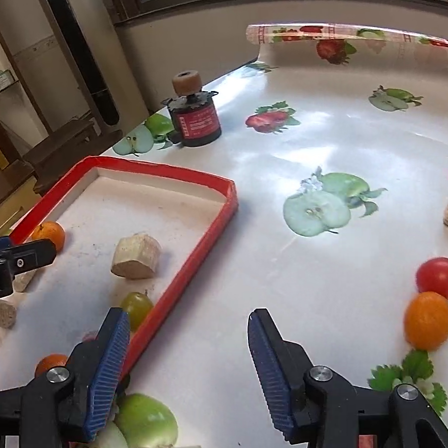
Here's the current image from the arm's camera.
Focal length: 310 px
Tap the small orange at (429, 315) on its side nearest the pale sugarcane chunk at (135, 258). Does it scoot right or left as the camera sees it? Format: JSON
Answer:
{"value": "right"}
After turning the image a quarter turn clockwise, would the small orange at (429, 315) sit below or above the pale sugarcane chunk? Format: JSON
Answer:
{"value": "below"}
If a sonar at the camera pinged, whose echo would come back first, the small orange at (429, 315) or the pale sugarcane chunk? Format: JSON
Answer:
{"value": "the small orange"}
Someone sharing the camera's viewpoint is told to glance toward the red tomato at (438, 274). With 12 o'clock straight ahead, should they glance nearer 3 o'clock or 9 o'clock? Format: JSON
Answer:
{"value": "3 o'clock"}
